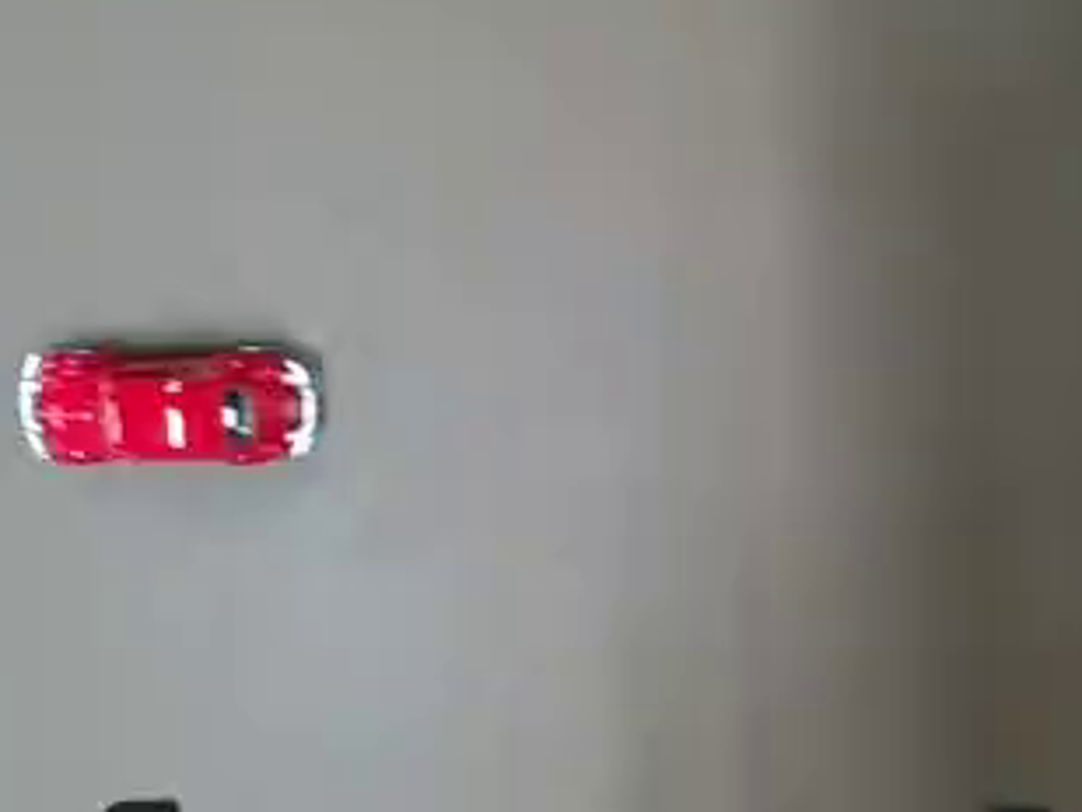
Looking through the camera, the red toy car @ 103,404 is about 53.8cm away.
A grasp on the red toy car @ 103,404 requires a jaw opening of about 4.2cm.
